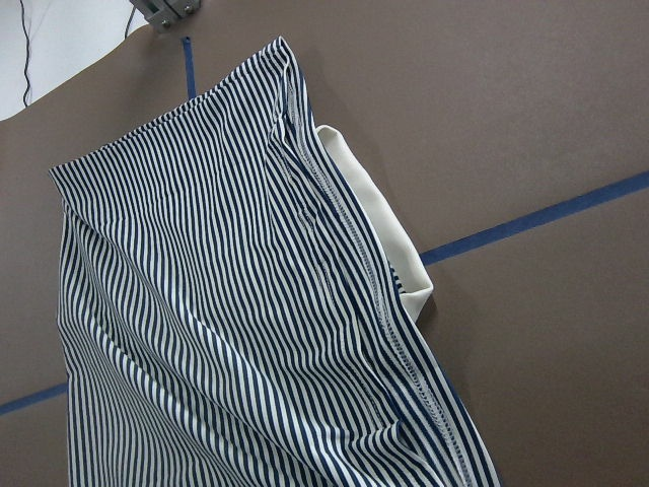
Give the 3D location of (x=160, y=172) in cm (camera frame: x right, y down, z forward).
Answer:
(-16.3, -6.8, 46.2)

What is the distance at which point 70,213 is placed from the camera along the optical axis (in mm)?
502

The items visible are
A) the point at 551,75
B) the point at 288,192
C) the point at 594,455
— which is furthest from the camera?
the point at 288,192

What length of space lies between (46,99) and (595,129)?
0.645 meters

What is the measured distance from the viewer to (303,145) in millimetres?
380

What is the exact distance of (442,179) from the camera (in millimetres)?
343

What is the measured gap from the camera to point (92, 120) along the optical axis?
562 millimetres

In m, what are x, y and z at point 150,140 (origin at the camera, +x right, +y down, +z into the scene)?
(-0.179, -0.103, 0.478)

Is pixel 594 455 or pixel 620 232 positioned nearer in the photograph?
pixel 594 455

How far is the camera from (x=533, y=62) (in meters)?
0.341

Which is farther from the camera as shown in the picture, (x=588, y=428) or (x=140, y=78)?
(x=140, y=78)

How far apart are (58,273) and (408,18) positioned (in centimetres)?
42.9

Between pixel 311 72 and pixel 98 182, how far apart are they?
247 millimetres

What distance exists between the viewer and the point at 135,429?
0.381 m

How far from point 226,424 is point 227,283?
10.8 cm

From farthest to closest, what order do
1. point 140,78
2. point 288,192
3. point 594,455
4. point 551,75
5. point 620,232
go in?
point 140,78
point 288,192
point 551,75
point 620,232
point 594,455

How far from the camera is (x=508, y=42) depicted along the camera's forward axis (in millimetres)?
356

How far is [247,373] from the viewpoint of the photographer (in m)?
0.340

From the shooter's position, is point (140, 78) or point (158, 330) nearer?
point (158, 330)

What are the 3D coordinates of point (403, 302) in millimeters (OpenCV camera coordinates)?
(49, 39, 298)

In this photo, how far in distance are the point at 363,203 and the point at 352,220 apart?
0.055 feet

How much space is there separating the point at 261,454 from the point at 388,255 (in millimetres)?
165

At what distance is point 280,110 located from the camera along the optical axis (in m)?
0.406
